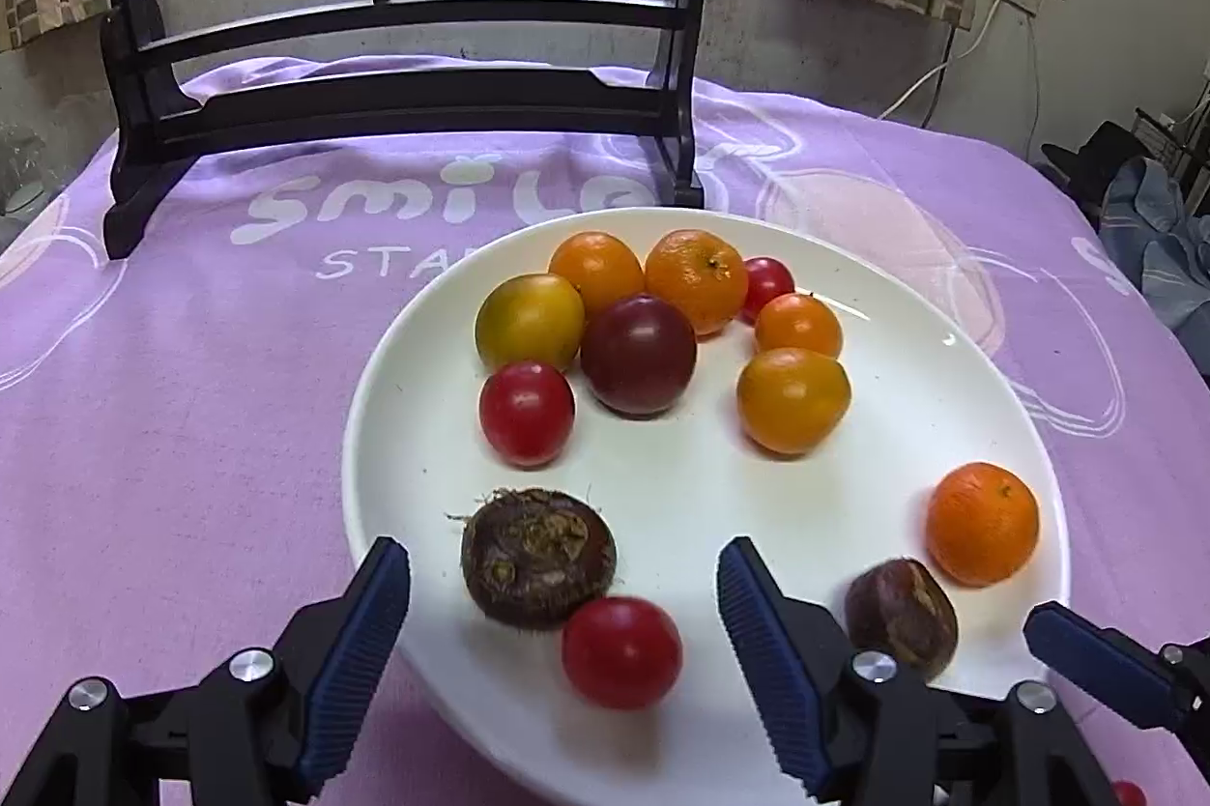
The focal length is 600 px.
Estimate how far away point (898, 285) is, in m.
0.240
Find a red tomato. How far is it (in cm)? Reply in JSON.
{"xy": [621, 652], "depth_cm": 13.1}
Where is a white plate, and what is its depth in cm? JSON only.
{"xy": [909, 423], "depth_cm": 22.0}
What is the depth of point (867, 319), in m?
0.247
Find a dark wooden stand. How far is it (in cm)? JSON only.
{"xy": [417, 85], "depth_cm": 30.9}
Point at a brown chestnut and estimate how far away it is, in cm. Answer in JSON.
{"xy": [537, 556], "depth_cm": 15.1}
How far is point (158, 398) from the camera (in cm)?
20.5
